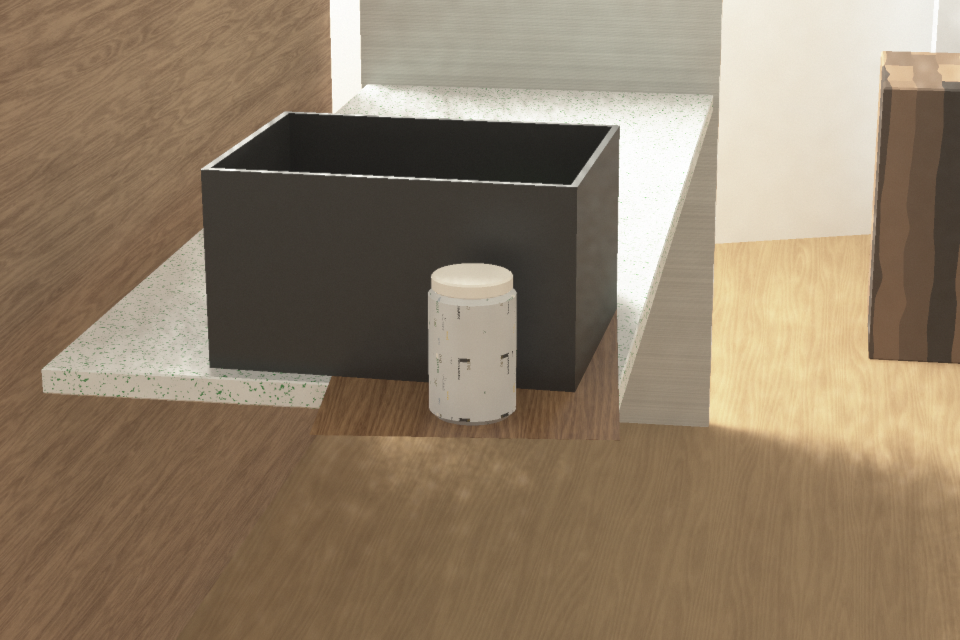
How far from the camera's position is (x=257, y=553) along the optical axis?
3.307 metres

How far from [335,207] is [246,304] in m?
0.151

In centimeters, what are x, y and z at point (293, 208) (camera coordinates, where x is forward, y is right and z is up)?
(217.9, -19.5, 11.7)

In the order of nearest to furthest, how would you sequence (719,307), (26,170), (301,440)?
(26,170), (301,440), (719,307)

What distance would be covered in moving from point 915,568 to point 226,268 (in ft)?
4.815

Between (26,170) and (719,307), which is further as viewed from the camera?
(719,307)

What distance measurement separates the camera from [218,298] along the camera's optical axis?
222.7 centimetres

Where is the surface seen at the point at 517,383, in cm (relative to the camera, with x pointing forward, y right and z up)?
(218.5, 3.9, -6.7)

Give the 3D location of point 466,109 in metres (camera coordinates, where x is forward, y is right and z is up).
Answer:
(3.547, -0.023, 0.358)

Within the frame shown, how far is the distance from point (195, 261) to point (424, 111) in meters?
0.960

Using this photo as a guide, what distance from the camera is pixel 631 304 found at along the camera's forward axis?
2.471 metres

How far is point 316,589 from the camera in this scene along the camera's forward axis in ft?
10.428

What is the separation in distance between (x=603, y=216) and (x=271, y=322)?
0.386 metres

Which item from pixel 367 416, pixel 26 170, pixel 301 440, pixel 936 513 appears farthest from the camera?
pixel 301 440

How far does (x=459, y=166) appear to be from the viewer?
2435 mm

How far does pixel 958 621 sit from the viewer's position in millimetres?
3066

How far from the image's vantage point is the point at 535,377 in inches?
85.78

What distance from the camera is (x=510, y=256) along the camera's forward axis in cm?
214.5

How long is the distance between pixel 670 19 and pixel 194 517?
4.071 feet

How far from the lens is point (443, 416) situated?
6.837ft

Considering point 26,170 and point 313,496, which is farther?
point 313,496

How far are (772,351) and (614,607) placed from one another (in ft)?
4.167

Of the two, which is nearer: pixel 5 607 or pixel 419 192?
pixel 419 192
